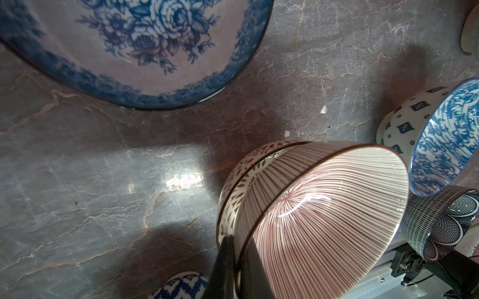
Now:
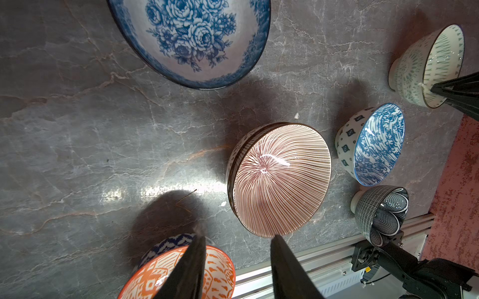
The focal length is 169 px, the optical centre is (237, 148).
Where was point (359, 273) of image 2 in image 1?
[400, 277]
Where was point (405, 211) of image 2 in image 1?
[472, 216]
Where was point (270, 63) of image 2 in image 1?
[283, 40]
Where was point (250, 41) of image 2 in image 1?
[245, 11]
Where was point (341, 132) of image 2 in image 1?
[389, 126]
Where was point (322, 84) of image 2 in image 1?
[360, 59]
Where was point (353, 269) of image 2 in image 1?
[393, 274]
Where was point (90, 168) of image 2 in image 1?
[56, 215]
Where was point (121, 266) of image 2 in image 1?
out of view
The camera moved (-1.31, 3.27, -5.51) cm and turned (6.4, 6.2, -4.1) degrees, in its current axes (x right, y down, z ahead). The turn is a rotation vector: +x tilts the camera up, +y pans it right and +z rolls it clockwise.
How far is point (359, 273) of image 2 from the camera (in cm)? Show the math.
In image 1: (400, 277)
Lens distortion: small, but non-square pixels can throw off triangulation
Depth ≈ 43.3 cm
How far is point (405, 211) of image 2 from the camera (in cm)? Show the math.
In image 1: (472, 216)
Lens distortion: small
Corrected for the turn = (472, 216) rotated by (-6.4, -6.2, 4.1) degrees = (430, 243)
Parallax in y = 243 − 211 = 32 px
Pixels from centre = 243 − 148 = 95 px
Depth = (focal length × move down − pixels from centre × move ahead) ÷ parallax = (169 × 3.27 − 95 × (-5.51)) ÷ 32 = (552.63 − (-523.45)) ÷ 32 = 1076.08 ÷ 32 = 33.6 cm
